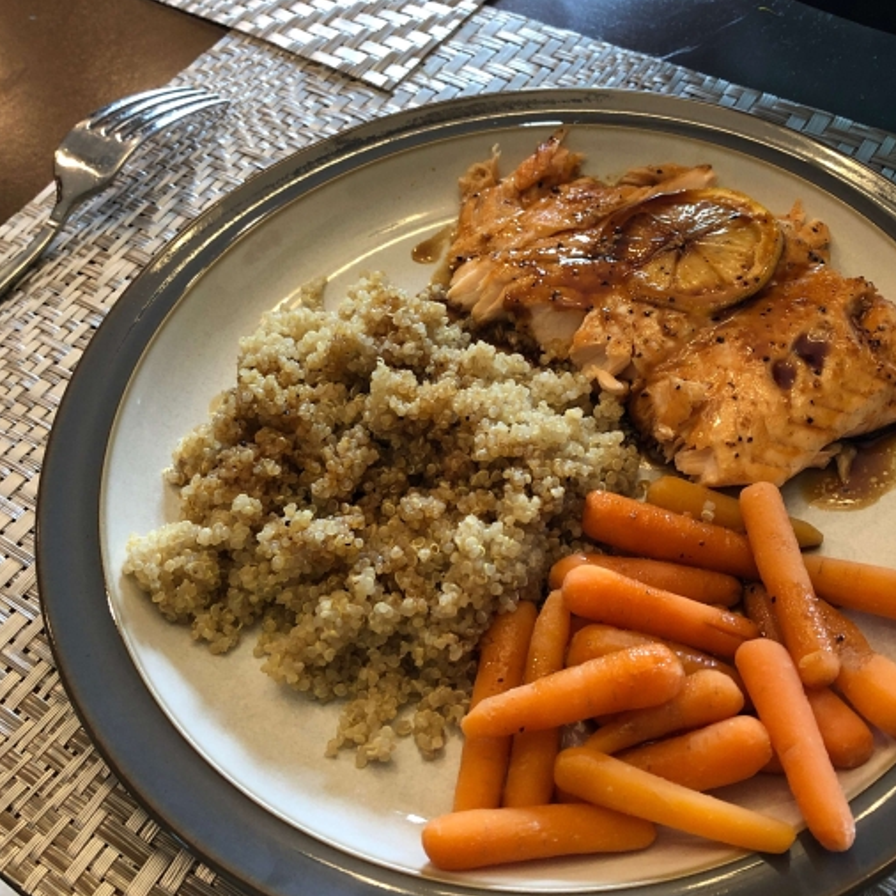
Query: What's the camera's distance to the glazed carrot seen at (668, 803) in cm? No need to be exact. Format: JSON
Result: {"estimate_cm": 31}
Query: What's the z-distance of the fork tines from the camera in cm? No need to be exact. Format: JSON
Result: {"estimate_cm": 48}
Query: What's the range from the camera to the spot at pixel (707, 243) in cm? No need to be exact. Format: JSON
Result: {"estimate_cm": 39}
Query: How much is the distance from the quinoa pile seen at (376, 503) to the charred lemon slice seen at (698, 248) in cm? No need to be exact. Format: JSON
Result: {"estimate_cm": 11}
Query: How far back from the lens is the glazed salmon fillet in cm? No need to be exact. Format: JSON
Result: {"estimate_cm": 39}
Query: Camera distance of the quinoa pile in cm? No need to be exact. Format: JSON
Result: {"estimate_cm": 37}
